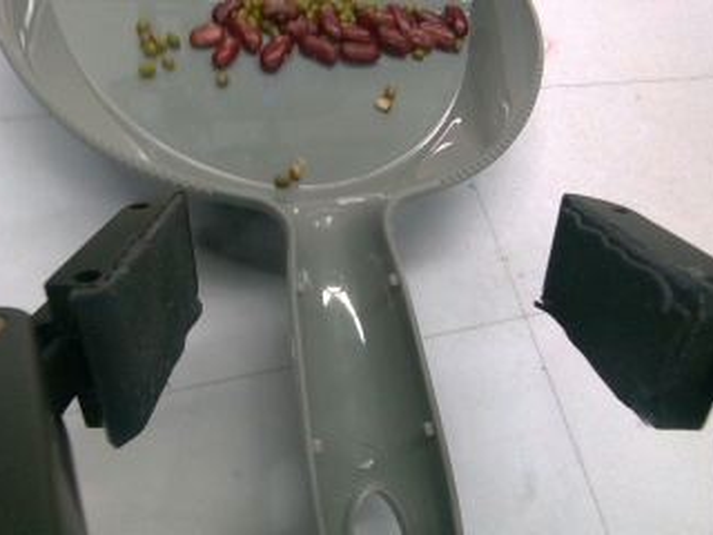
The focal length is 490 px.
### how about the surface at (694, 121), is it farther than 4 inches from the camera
yes

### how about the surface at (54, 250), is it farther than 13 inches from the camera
no

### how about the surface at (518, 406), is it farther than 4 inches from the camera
yes

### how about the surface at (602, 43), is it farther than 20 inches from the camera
no

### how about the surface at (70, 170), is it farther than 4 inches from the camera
yes

